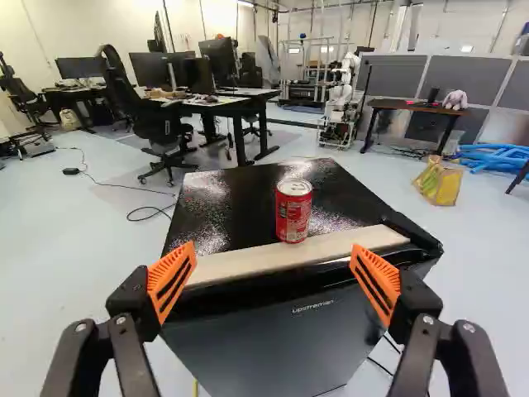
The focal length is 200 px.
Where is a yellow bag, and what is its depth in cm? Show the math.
Location: (447, 187)
Endpoints: (421, 172), (458, 193)
Size in the image = sqrt((458 - 421)^2 + (193 - 172)^2) = 43 px
True size ≈ 39.3 cm
Depth = focal length * true size / size in the image = 200 * 39.3 / 43 = 182.8 cm
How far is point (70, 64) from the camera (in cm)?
311.7
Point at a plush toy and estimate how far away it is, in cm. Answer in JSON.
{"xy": [455, 100], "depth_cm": 221.1}
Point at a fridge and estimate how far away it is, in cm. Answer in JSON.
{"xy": [314, 331], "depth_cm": 38.6}
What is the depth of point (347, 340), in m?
0.466
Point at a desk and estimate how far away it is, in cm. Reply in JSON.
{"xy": [397, 104], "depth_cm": 254.2}
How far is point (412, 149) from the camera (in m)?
2.913
